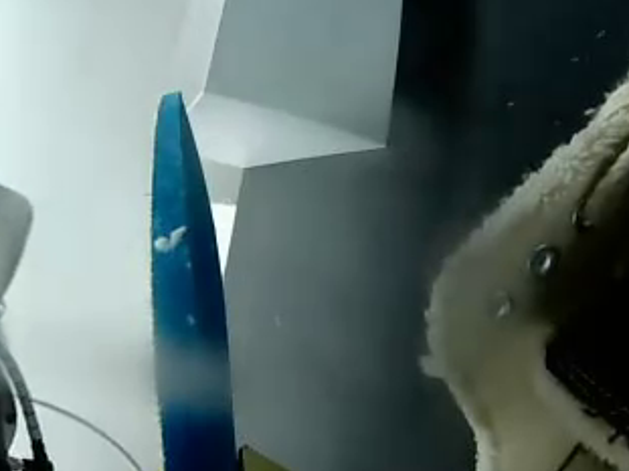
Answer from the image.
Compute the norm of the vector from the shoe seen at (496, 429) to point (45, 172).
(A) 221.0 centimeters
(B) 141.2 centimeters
(B) 141.2 centimeters
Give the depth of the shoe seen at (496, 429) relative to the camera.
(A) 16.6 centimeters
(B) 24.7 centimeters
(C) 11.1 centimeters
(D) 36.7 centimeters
(C) 11.1 centimeters
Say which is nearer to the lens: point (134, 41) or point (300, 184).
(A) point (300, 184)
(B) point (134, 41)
(A) point (300, 184)
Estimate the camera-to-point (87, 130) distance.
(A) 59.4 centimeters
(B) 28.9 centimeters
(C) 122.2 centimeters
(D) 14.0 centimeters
(C) 122.2 centimeters
